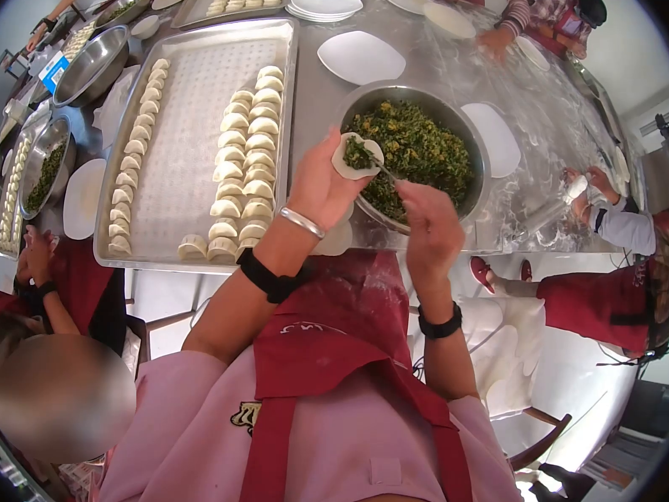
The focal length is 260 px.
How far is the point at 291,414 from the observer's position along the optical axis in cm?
17.2

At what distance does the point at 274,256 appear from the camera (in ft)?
0.87

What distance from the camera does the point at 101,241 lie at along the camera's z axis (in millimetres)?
356

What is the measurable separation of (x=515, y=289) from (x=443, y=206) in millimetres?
1038

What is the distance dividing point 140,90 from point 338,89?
1.556ft

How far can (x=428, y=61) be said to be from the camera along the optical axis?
1.684 ft

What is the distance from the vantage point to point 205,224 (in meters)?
0.41

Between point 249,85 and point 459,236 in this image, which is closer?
point 459,236

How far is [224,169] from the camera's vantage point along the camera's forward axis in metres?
0.40

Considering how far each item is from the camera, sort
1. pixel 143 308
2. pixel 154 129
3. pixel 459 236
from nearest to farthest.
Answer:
pixel 459 236, pixel 154 129, pixel 143 308

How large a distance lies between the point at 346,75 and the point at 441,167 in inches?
10.57

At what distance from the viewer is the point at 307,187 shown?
261mm

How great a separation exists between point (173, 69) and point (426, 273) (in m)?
0.69

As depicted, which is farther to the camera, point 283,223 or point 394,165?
point 394,165

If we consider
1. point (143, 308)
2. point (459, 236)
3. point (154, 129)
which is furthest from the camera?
point (143, 308)

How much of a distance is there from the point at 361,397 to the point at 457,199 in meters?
0.36

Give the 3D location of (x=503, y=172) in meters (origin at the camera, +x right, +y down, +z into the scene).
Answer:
(0.400, -0.179, 0.495)

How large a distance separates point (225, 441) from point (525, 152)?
811mm

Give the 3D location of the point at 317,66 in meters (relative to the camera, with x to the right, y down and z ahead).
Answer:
(-0.035, -0.412, 0.473)

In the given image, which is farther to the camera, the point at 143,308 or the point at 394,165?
the point at 143,308

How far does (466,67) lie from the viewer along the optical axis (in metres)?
0.53

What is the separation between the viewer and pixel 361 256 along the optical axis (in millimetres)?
528

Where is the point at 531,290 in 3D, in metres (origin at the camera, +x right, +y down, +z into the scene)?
(0.849, 0.179, 0.871)
